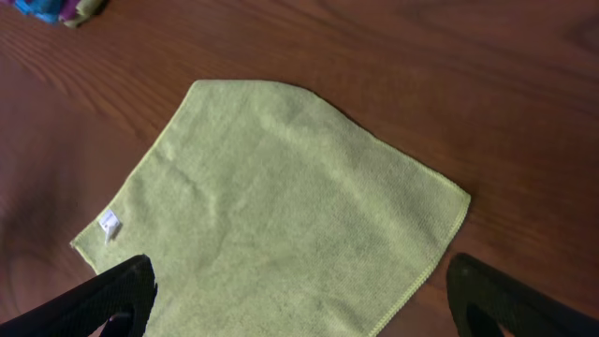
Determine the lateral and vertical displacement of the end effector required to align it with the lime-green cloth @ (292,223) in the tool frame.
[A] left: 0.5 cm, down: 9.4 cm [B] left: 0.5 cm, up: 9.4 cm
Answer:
A
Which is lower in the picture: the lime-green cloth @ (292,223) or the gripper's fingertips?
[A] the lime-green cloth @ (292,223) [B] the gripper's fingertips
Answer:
B
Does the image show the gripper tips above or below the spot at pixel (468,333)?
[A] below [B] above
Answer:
B
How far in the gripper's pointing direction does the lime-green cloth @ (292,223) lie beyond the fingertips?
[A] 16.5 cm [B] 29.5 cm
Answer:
A
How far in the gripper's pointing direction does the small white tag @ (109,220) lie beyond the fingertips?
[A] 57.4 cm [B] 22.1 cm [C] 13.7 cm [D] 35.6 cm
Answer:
B
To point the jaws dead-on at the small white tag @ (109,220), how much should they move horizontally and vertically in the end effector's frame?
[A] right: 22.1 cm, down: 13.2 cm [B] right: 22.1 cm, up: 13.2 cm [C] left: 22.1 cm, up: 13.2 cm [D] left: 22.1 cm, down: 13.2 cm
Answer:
D
